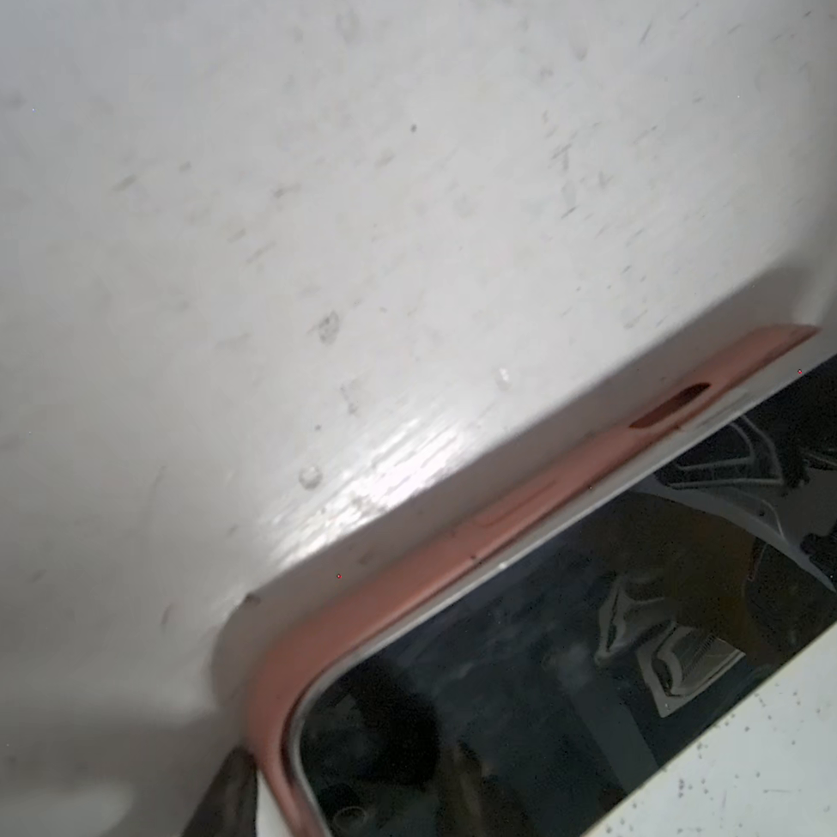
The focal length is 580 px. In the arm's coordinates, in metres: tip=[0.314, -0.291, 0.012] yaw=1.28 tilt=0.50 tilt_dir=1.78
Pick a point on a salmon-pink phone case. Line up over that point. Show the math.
Salmon-pink phone case: at (351, 629)
Going straight down, the gripper lands at: (340, 775)
Gap right in the image ≈ 0.001 m
Gap up in the image ≈ 0.024 m
Image right, in the arm's axes = (cos(yaw), sin(yaw)) = (cos(1.28), sin(1.28)) = (0.287, 0.958)
Image up, in the arm's axes = (-sin(yaw), cos(yaw)) = (-0.958, 0.287)
Move = gap right × image right + gap up × image up = 0.001 × (0.287, 0.958) + 0.024 × (-0.958, 0.287) = (-0.023, 0.008) m
New position = tip + move = (0.314, -0.291) + (-0.023, 0.008) = (0.291, -0.283) m
Length of the move = √((-0.023)² + 0.008²) = 0.024 m
Lined up before moving (within 0.02 m)? 0.024 ≥ 0.02, so no
